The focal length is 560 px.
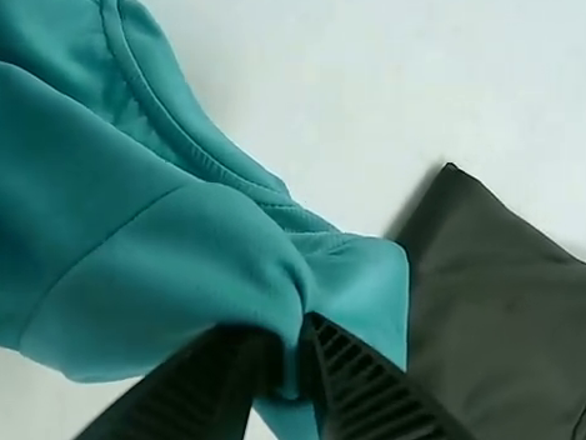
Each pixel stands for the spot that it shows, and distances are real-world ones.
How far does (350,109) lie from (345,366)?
218 mm

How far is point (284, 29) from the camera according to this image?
0.982ft

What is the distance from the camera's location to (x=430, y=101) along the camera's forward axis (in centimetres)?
31.6

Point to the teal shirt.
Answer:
[69,205]

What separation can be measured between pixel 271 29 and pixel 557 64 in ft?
0.569

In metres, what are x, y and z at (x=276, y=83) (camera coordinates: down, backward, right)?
(-0.071, -0.297, -0.008)

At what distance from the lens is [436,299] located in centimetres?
29.0

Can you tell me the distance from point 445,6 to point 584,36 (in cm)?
9.3

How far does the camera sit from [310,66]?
301 millimetres

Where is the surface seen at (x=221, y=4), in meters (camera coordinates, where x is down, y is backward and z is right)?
(-0.109, -0.293, -0.036)

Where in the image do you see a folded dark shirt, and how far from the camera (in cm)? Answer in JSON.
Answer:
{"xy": [530, 319], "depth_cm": 30.4}

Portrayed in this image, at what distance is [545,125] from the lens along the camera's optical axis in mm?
332

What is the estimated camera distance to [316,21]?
0.303m

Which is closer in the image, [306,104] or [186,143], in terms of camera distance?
[186,143]

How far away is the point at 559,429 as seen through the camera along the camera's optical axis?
0.303 m

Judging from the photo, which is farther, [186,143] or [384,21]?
[384,21]

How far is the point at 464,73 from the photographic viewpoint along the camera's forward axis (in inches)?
12.66

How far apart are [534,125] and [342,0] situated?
0.435 feet
